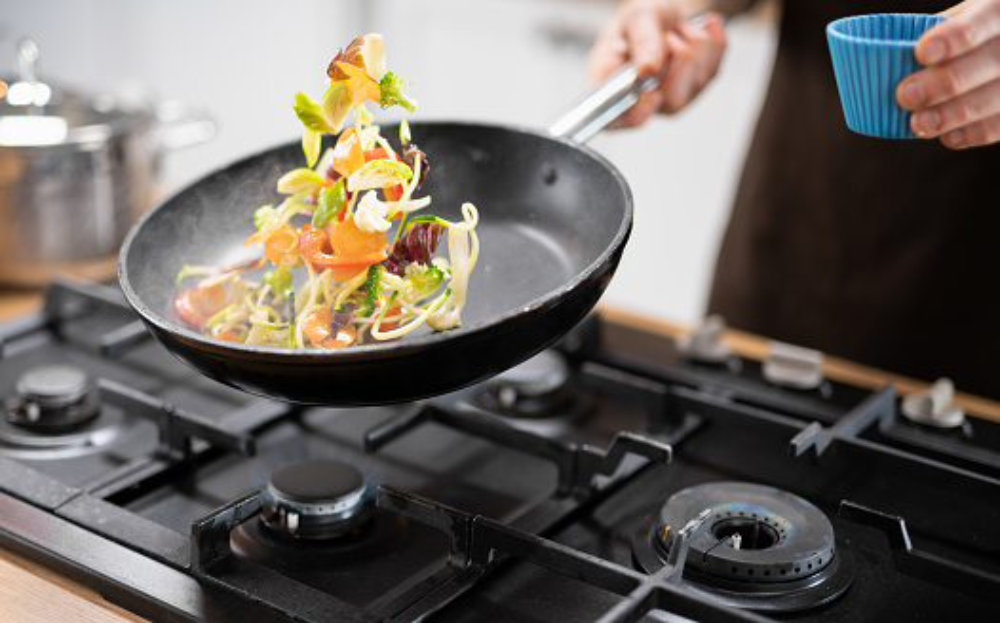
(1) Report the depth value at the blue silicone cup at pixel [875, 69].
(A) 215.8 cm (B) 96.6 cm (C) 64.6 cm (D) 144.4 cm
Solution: (B) 96.6 cm
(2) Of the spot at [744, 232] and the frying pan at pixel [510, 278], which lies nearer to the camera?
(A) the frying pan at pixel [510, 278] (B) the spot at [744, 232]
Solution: (A) the frying pan at pixel [510, 278]
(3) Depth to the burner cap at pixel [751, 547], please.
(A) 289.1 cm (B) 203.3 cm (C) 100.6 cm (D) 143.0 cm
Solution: (C) 100.6 cm
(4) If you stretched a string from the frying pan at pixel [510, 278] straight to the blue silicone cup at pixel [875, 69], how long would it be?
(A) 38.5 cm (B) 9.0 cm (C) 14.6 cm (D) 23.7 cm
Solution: (D) 23.7 cm
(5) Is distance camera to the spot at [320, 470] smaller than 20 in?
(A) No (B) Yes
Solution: (A) No
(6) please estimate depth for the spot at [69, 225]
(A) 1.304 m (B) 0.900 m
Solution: (A) 1.304 m
